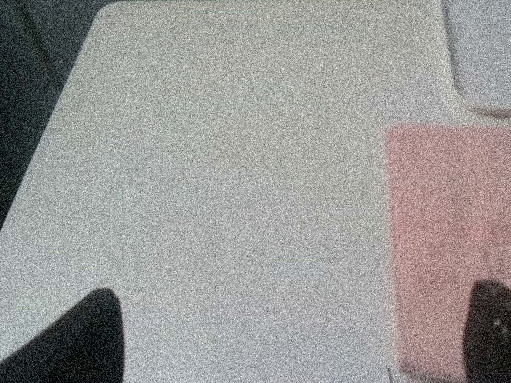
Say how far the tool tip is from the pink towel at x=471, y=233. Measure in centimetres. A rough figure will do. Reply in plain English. Distance from the claw tips to the pink towel at x=471, y=233 is estimated at 36 cm.
